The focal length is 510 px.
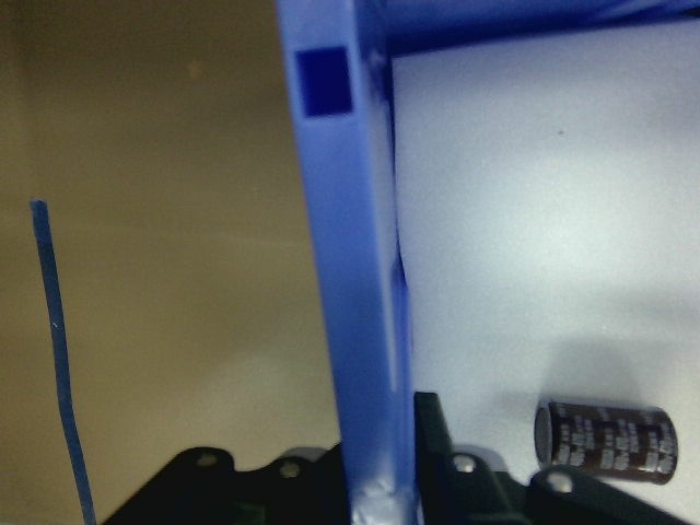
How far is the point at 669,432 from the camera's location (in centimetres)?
21.0

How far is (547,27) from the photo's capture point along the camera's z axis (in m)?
0.200

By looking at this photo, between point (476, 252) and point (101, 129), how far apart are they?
7.51 inches

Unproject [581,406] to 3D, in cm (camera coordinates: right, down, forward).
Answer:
(10.1, 6.4, 22.5)

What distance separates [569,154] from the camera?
0.695 ft

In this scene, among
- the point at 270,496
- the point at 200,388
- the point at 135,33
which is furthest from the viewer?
the point at 200,388

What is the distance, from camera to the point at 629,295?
0.222m

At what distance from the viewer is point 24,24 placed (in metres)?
0.239

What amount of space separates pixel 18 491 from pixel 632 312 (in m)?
0.390

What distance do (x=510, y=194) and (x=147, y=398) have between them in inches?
9.05

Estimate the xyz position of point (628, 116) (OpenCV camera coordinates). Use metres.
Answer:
(0.111, -0.059, 0.204)

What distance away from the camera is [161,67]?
0.234 m

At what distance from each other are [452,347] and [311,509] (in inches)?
6.10

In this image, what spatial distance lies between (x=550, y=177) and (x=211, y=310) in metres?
0.179

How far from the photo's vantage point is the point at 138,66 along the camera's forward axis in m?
0.236

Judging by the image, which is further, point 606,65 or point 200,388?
point 200,388

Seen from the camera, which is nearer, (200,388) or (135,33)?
(135,33)

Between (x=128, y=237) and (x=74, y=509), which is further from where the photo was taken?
(x=74, y=509)

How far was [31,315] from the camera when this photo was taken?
0.291 metres

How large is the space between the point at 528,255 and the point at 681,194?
0.065m

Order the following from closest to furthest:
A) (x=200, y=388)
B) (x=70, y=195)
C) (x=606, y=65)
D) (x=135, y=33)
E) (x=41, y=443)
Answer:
(x=606, y=65), (x=135, y=33), (x=70, y=195), (x=200, y=388), (x=41, y=443)

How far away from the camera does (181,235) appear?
0.259 meters

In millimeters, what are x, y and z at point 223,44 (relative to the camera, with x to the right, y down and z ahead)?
(-59, -98, 226)
